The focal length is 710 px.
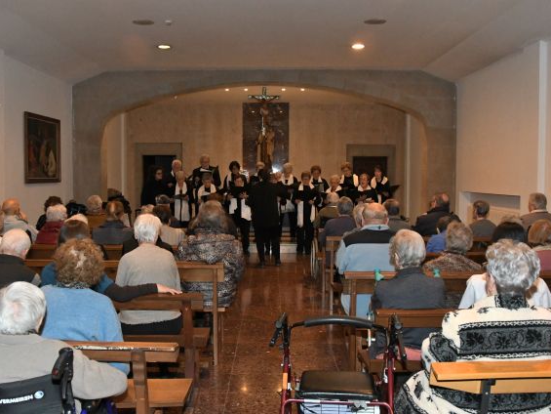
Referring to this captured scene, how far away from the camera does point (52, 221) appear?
7338mm

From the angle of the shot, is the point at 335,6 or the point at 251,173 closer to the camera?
the point at 335,6

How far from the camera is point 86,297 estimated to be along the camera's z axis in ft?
11.3

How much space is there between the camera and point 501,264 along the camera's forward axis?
2.89m

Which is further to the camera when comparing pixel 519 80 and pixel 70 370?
pixel 519 80

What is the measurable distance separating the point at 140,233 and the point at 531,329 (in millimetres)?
3022

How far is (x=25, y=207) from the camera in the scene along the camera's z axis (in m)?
11.1

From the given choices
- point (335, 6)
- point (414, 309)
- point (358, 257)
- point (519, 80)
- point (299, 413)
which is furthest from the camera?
point (519, 80)

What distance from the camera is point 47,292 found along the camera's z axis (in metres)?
3.46

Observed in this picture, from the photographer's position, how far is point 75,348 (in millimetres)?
2905

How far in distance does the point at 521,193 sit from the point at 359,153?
31.2ft

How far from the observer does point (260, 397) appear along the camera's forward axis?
4.99 meters

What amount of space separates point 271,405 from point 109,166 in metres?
12.6

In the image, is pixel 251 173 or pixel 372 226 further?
pixel 251 173

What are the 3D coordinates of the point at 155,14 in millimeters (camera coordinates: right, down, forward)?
(-1496, -2403, 8791)

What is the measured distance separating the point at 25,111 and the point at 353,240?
6.98m

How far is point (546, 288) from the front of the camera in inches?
175

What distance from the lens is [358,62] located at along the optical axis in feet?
40.9

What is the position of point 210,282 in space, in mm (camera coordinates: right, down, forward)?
(-539, 623, 5820)

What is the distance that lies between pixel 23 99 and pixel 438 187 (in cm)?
775

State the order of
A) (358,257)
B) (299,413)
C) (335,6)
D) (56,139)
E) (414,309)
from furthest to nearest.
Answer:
(56,139) > (335,6) > (358,257) > (414,309) > (299,413)

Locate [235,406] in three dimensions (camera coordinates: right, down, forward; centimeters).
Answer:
(-27, 135, 480)

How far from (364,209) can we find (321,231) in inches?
110
